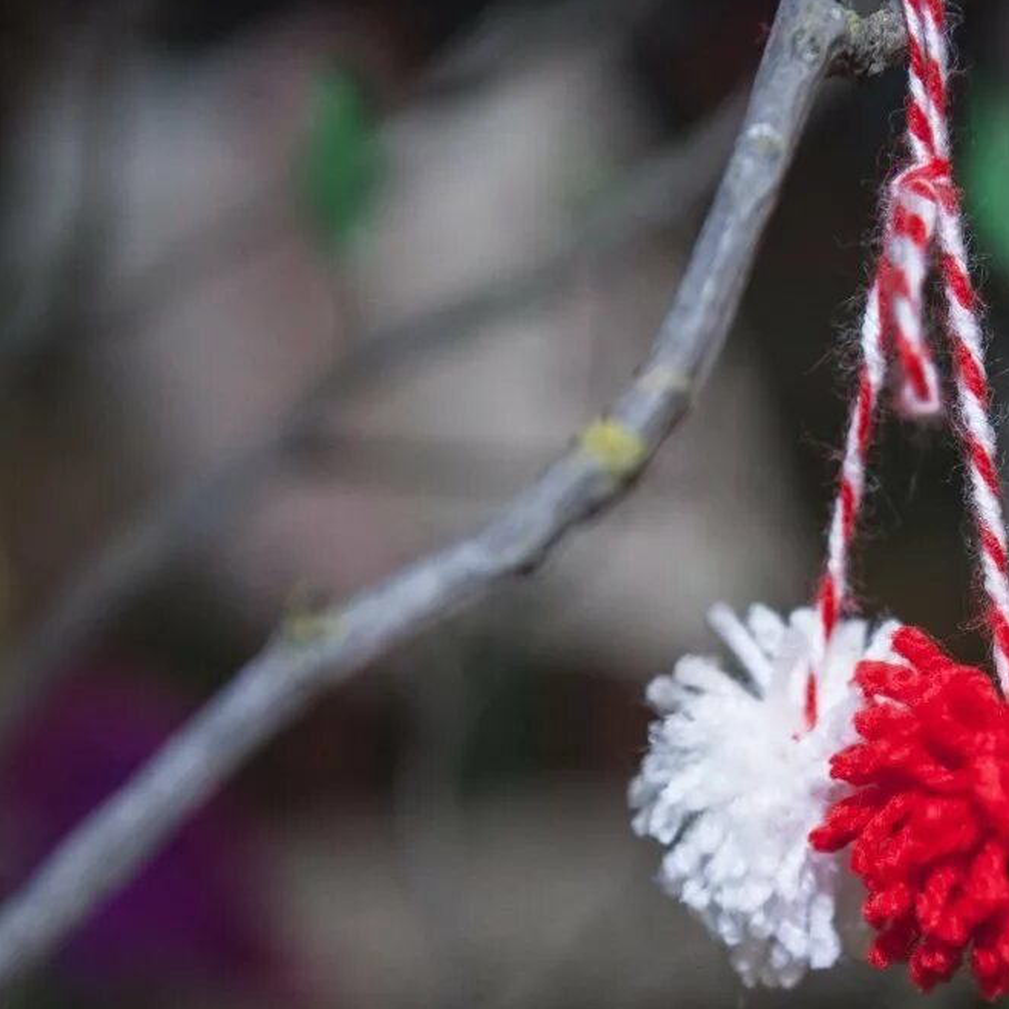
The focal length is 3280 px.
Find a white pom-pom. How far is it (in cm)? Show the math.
Location: (754, 787)
Endpoints: (744, 983), (764, 610)
Apparent size = √((764 - 744)² + (983 - 610)²) = 374 px
Actual size ≈ 3.2 cm
Depth = focal length · actual size / apparent size = 3280 · 3.2 / 374 = 28.1 cm
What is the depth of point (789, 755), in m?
0.282
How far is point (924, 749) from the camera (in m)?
0.274
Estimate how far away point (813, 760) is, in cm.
28.2
